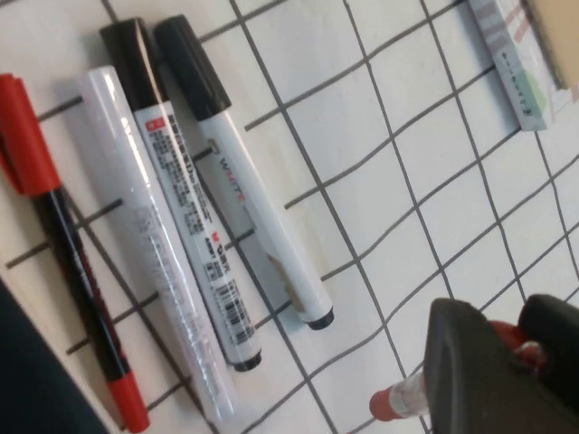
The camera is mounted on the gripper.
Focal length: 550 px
### Find the depth of the thin red pen at (x=81, y=271). Round it. Reply in plain English.
The thin red pen at (x=81, y=271) sits about 9 inches away.

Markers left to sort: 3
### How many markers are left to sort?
There are 3 markers left to sort.

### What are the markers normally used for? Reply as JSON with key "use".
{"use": "writing or drawing"}

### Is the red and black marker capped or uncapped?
The red and black marker is capped.

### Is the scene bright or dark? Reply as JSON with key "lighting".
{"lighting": "bright"}

